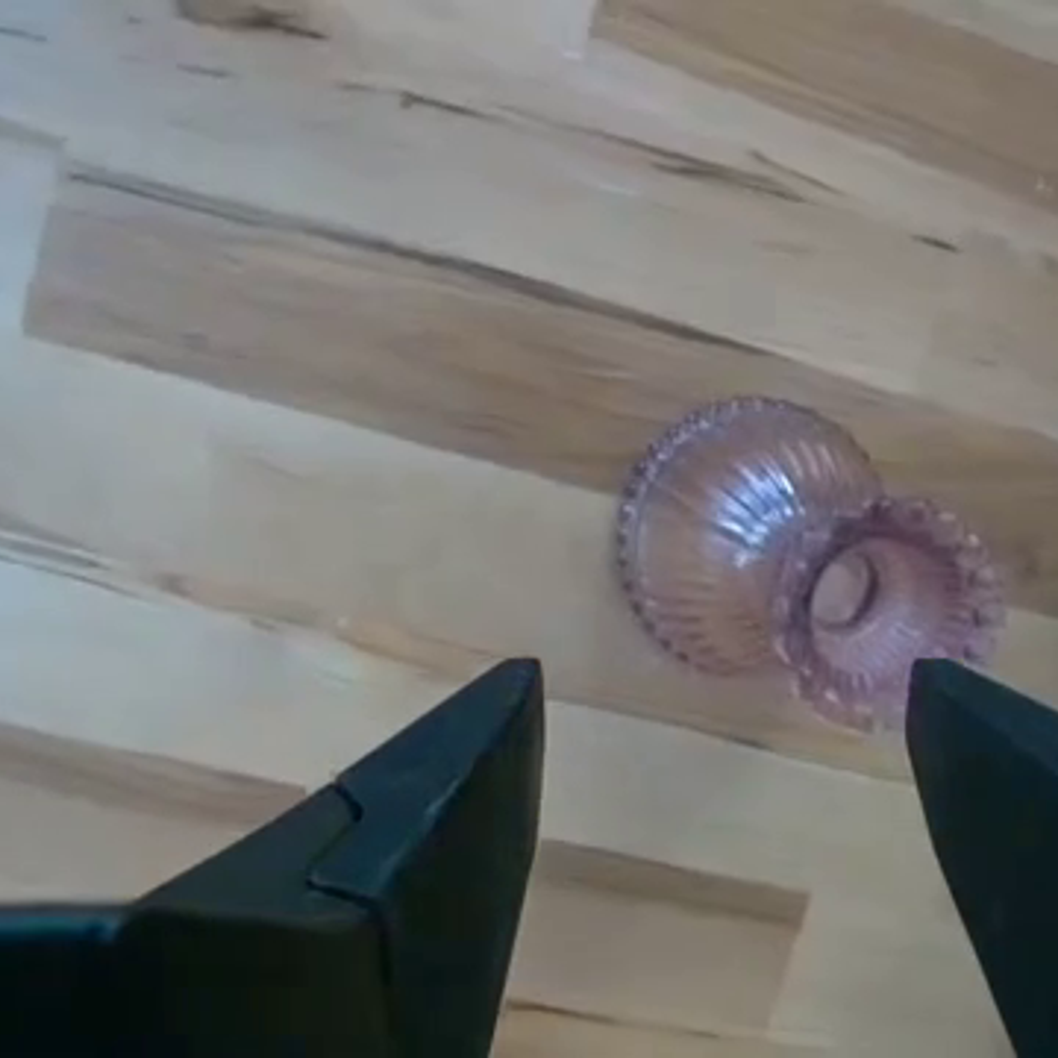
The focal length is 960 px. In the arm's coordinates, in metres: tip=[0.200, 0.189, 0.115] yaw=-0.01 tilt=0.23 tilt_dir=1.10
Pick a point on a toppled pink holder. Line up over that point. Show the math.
Toppled pink holder: at (806, 568)
Spot straight below the gripper: (642, 525)
Offset right in the image ≈ 0.022 m
Offset up in the image ≈ 0.003 m
Image right, in the arm's axes = (cos(yaw), sin(yaw)) = (cos(-0.01), sin(-0.01)) = (1.000, -0.010)
Image up, in the arm's axes = (-sin(yaw), cos(yaw)) = (0.010, 1.000)
Move = offset right · image right + offset up · image up = 0.022 · (1.000, -0.010) + 0.003 · (0.010, 1.000) = (0.022, 0.003) m
New position = tip + move = (0.200, 0.189) + (0.022, 0.003) = (0.222, 0.192) m
Length of the move = √(0.022² + 0.003²) = 0.022 m
Lined up to begin with (within 0.02 m)? 0.022 ≥ 0.02, so no
